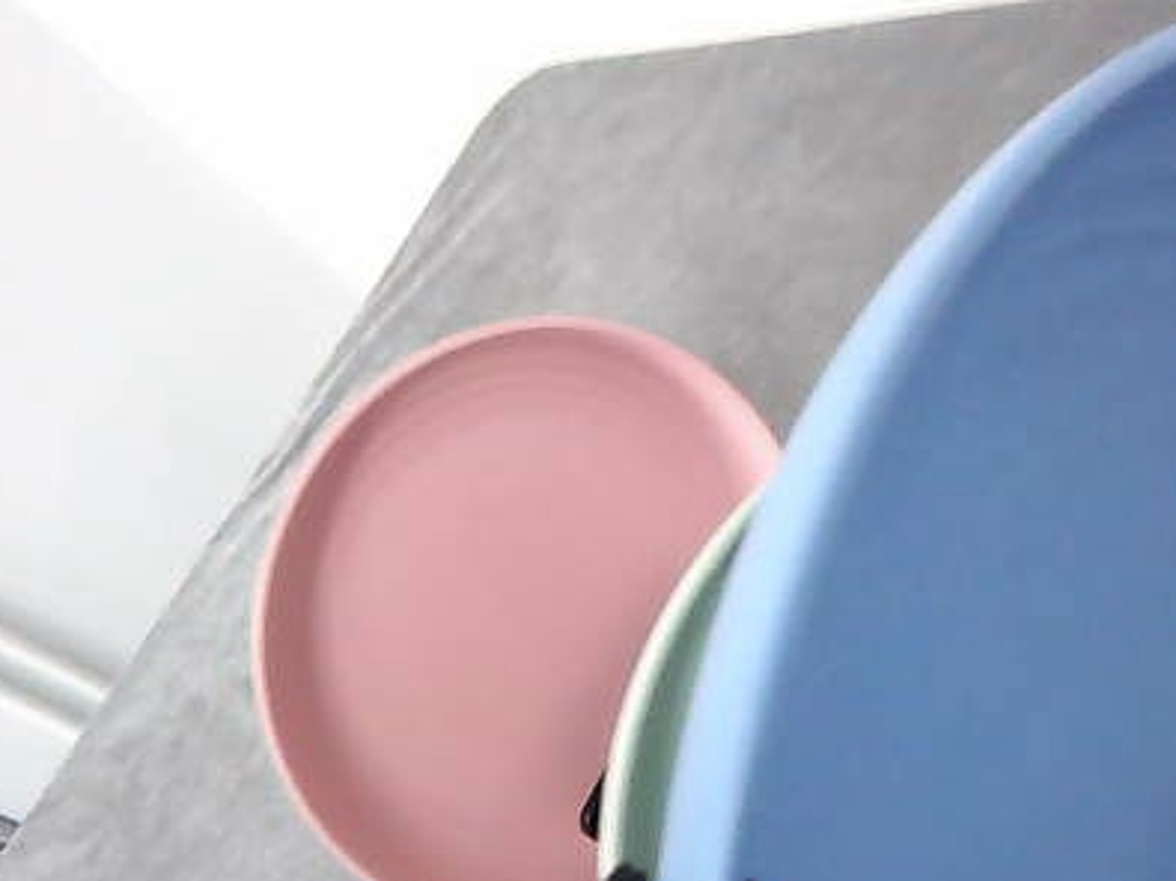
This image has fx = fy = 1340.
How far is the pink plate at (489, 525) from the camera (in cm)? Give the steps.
Actual size: about 18.5 cm
Edges: (363, 871), (598, 324)
Apparent size = sqrt((598 - 363)^2 + (871 - 324)^2) = 595 px
Depth = focal length * actual size / apparent size = 1340 * 18.5 / 595 = 41.7 cm
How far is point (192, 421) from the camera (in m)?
1.538
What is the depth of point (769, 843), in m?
0.111
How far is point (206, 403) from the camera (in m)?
1.546
